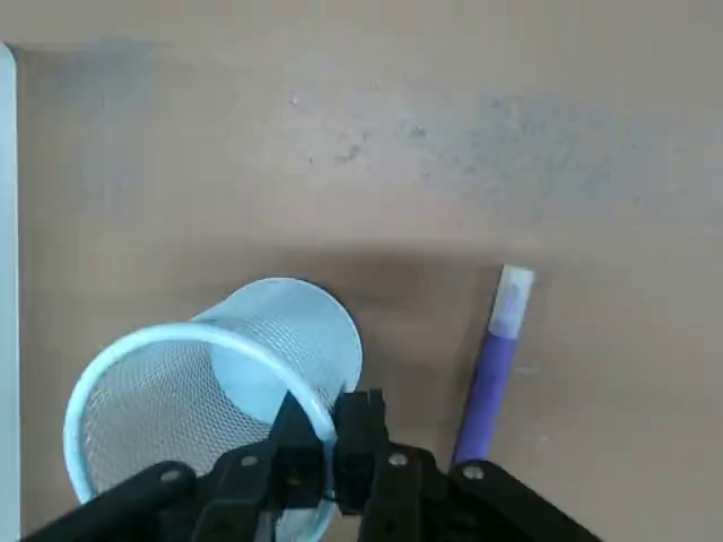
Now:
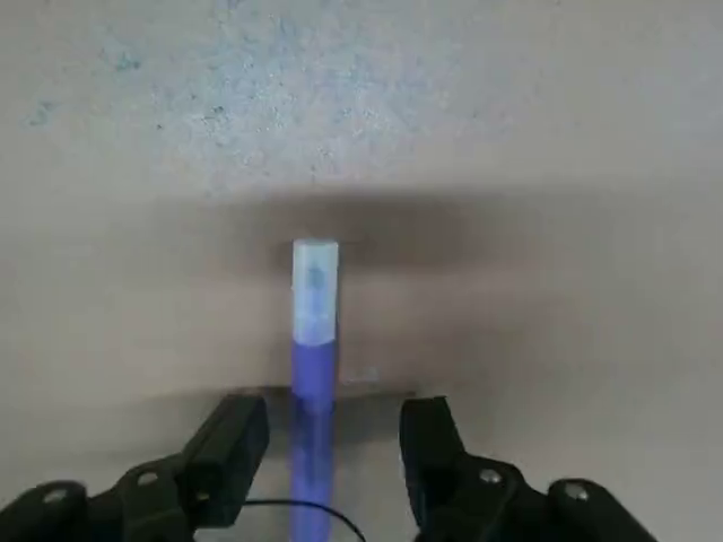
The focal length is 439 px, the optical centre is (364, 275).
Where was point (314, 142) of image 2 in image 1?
[529, 202]
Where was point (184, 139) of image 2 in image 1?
[443, 186]
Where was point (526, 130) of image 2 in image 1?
[671, 215]
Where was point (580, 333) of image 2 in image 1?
[684, 360]
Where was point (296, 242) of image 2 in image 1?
[503, 266]
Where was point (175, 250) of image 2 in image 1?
[418, 259]
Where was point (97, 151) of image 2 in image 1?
[382, 185]
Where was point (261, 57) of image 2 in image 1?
[506, 142]
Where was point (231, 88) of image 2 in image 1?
[482, 159]
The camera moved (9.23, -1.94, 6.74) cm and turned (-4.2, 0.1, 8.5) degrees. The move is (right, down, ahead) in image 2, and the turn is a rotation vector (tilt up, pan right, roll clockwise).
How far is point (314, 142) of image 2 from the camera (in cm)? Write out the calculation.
In image 1: (529, 202)
Lens distortion: small
Corrected for the turn = (529, 202) rotated by (4.2, -0.1, -8.5) degrees = (516, 145)
Disparity in x = 516 - 314 = 202 px
Pixels from centre = 516 - 364 = 152 px
Depth = (focal length * move right - pixels from centre * move ahead) / disparity = (439 * 9.23 - 152 * 6.74) / 202 = (4051.97 - 1024.48) / 202 = 3027.49 / 202 = 15.0 cm
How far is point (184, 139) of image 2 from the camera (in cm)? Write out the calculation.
In image 1: (443, 186)
Lens distortion: small
Corrected for the turn = (443, 186) rotated by (4.2, -0.1, -8.5) degrees = (427, 141)
Disparity in x = 427 - 184 = 243 px
Pixels from centre = 427 - 364 = 63 px
Depth = (focal length * move right - pixels from centre * move ahead) / disparity = (439 * 9.23 - 63 * 6.74) / 243 = (4051.97 - 424.62) / 243 = 3627.35 / 243 = 14.9 cm
